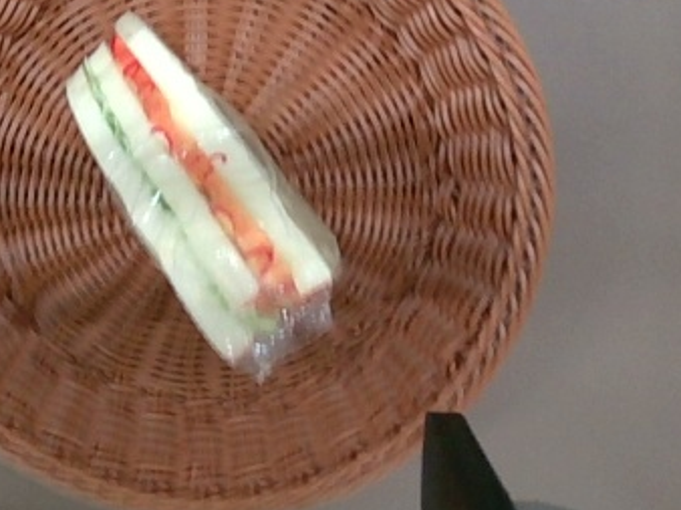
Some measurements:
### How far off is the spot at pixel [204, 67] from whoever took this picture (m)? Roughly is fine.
0.34 m

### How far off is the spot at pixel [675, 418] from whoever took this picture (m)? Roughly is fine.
0.44 m

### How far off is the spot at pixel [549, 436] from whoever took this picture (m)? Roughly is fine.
0.44 m

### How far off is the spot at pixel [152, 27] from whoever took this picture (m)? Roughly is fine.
0.33 m

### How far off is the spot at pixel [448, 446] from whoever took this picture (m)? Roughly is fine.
0.14 m

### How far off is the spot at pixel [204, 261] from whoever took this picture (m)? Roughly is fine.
0.27 m

